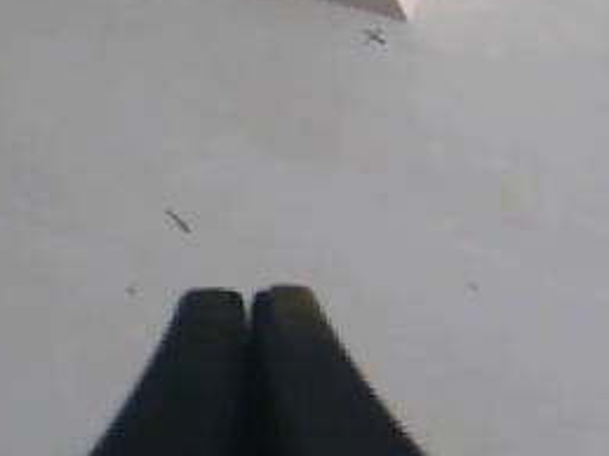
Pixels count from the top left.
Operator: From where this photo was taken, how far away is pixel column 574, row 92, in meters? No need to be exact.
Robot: 0.43 m.
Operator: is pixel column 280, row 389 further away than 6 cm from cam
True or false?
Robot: True.
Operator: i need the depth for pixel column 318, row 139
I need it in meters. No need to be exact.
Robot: 0.45 m.
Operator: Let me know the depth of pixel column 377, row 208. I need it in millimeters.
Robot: 437 mm.
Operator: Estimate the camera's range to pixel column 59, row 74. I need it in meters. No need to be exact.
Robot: 0.49 m.
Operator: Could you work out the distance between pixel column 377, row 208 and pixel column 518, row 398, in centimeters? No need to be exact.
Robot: 8 cm.
